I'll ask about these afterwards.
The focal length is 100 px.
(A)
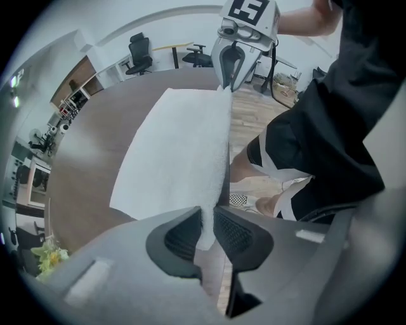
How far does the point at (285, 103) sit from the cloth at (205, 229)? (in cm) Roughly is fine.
246 centimetres
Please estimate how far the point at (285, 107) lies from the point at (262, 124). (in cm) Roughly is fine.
94 centimetres
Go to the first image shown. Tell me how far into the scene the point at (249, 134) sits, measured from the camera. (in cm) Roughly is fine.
109 centimetres
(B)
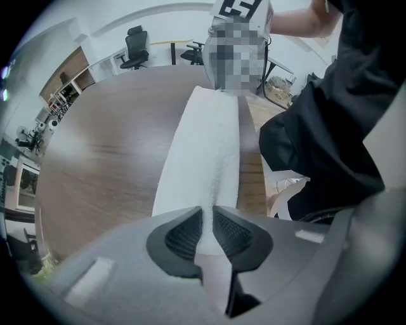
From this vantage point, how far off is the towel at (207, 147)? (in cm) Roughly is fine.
14 centimetres
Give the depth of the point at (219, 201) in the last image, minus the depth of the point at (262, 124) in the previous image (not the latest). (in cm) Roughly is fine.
-104 centimetres
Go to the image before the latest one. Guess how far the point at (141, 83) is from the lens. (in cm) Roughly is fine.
26 centimetres
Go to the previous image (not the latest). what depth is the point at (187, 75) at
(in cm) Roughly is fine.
26 centimetres
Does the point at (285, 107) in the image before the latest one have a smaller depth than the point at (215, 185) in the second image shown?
no
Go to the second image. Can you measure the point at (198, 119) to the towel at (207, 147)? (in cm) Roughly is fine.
6 centimetres
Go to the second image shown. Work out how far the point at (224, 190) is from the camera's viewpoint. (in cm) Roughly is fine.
12 centimetres
